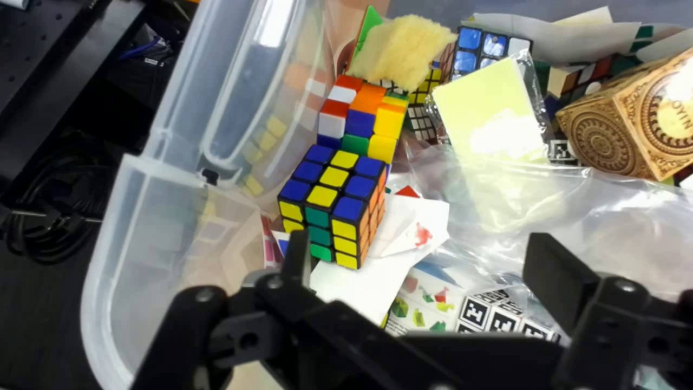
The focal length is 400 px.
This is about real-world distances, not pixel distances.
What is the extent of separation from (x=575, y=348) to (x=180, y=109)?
0.14 m

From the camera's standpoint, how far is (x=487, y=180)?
294mm

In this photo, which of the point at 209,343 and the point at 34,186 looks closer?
the point at 209,343

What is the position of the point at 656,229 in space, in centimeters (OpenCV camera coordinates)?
(18.7, 2.0, 24.0)

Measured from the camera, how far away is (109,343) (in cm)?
13.0

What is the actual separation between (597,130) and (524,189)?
0.06m

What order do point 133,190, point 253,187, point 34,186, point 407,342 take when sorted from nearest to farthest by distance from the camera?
1. point 407,342
2. point 133,190
3. point 253,187
4. point 34,186

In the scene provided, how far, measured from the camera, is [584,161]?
0.29 meters

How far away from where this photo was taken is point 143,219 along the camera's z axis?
0.14 m

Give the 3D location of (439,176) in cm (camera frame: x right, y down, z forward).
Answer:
(7.3, -1.6, 31.1)

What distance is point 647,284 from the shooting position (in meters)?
0.25

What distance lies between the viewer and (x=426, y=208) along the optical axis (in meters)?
0.31

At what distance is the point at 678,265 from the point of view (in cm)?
23.7

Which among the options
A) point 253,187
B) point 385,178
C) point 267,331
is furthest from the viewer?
point 385,178

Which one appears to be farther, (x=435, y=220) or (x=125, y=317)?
(x=435, y=220)

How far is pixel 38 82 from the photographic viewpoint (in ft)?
1.33

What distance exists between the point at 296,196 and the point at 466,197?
133 millimetres

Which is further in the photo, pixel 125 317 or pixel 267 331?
pixel 125 317

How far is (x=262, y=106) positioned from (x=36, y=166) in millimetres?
374

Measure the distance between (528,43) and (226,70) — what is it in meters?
0.25

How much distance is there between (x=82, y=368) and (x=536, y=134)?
1.29 metres

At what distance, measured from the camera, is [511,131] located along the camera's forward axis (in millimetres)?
294

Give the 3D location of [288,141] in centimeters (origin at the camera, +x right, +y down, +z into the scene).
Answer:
(-3.4, -3.3, 23.6)
